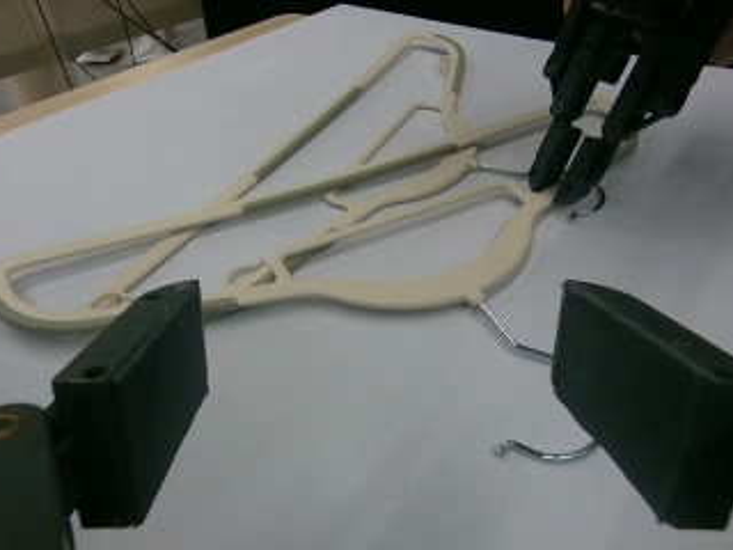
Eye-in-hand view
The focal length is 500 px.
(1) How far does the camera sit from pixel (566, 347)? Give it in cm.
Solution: around 9.9 cm
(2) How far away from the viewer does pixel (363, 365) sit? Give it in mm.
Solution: around 214 mm
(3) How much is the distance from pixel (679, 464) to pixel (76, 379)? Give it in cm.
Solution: around 8.3 cm
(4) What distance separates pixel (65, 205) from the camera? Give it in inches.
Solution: around 11.9 in
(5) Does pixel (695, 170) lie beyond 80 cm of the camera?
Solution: no
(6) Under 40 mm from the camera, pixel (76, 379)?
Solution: no
